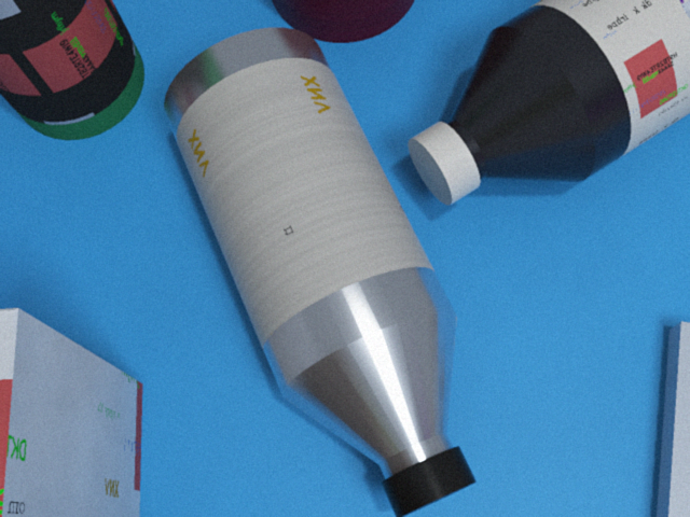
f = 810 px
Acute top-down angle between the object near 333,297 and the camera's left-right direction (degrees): 66
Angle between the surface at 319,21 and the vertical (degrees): 1
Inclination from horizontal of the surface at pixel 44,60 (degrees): 90
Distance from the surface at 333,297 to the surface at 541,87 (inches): 4.3
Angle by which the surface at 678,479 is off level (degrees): 0
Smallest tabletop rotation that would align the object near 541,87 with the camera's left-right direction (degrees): 33
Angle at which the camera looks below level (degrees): 71
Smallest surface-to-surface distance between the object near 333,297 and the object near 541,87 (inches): 0.6
